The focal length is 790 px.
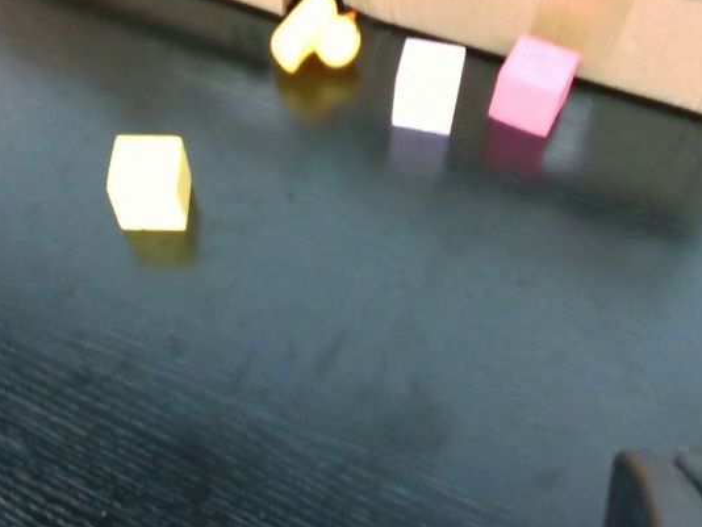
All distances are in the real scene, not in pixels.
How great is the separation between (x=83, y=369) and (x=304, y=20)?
9.56 inches

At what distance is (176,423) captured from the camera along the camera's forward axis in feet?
1.226

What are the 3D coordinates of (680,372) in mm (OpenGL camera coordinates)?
(165, -55, -401)

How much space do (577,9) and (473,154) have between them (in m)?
0.101

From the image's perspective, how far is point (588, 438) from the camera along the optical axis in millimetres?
379

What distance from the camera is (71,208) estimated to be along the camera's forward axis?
44.1 centimetres

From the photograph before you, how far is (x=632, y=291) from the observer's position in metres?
0.427

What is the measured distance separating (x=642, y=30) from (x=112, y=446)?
0.366 meters

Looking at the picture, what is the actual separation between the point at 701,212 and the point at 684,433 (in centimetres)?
14.0

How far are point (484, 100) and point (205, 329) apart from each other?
0.752ft

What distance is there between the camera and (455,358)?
40.0 cm

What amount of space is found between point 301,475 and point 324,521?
2.3 centimetres

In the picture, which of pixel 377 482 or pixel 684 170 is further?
pixel 684 170

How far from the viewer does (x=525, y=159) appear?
47.6cm

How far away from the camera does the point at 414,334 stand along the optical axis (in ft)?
1.334

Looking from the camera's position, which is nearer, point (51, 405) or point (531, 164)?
point (51, 405)

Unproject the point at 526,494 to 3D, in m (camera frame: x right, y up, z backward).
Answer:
(0.080, -0.106, -0.362)

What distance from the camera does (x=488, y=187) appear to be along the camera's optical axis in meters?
0.463

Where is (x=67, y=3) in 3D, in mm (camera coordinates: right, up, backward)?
(-185, 170, -533)

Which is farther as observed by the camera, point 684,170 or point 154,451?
point 684,170

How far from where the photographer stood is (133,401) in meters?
0.379
